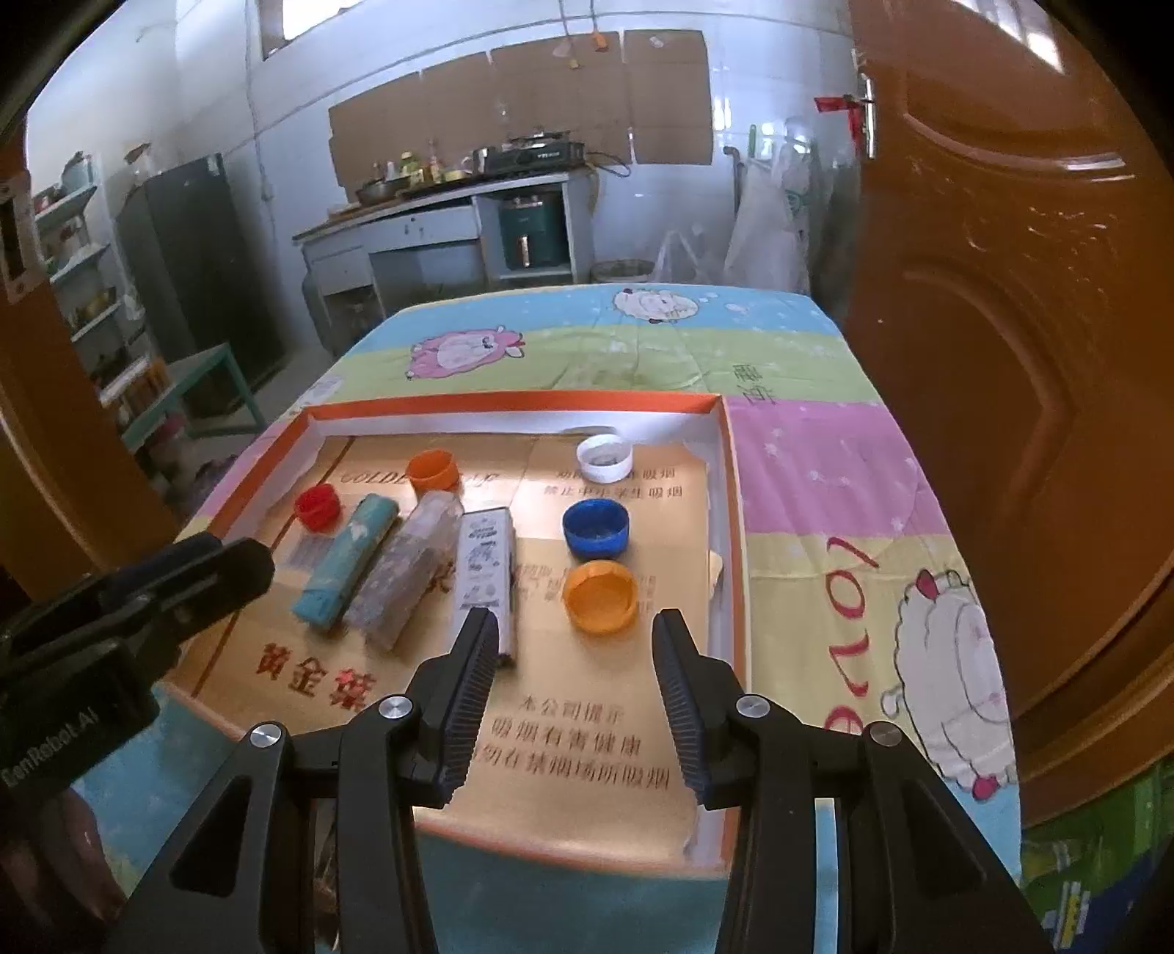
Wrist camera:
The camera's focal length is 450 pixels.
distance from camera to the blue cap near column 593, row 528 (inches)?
~8.1in
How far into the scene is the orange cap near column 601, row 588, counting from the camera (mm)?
~186mm
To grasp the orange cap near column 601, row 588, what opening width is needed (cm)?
~3.0cm
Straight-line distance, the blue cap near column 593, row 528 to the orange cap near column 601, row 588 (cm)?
~3.2cm
